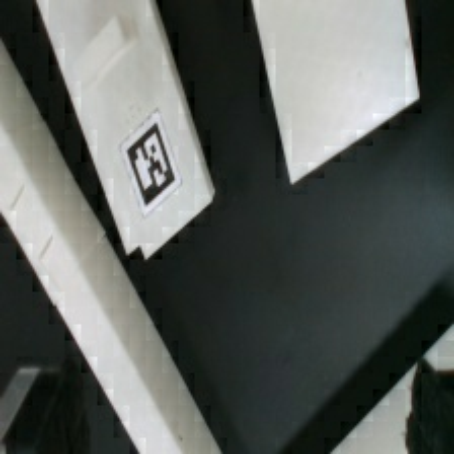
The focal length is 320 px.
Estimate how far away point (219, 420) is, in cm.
21.2
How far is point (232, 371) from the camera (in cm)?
20.5
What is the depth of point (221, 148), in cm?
18.1
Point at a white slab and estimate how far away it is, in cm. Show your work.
Pixel: (339, 69)
Opposite edges: (273, 91), (412, 63)
Apparent size = sqrt((412 - 273)**2 + (91 - 63)**2) = 142 px
True size ~ 5.9 cm
Distance from the camera = focal length * true size / apparent size = 320 * 5.9 / 142 = 13.3 cm
